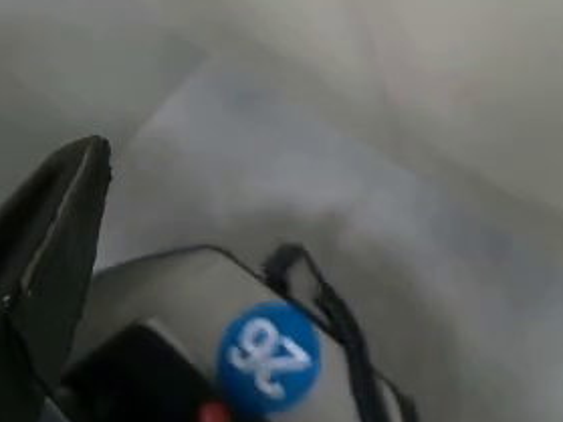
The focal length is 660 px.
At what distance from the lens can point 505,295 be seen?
0.795 meters

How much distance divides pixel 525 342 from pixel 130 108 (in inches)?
25.75

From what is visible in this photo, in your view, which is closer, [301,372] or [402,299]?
[301,372]

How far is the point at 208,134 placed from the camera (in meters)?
1.011

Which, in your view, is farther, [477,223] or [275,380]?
[477,223]

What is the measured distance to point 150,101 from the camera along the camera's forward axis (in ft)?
3.402

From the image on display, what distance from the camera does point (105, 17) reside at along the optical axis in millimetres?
893

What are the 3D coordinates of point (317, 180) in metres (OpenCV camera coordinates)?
(0.052, -0.044, 0.926)

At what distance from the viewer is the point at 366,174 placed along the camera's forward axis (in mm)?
907

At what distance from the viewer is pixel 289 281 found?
670 millimetres

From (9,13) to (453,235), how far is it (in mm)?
612

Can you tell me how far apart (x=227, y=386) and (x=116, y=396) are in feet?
0.382

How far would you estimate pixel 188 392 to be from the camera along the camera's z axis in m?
0.629

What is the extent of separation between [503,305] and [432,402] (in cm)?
14.4

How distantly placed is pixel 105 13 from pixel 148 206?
28.8 centimetres

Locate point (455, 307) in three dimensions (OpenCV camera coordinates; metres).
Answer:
(0.215, 0.119, 0.810)

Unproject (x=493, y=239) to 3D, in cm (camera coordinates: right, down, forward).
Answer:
(27.0, 3.5, 82.6)

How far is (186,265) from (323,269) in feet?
0.850

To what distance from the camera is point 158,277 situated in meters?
0.676

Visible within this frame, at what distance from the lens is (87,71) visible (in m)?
0.924
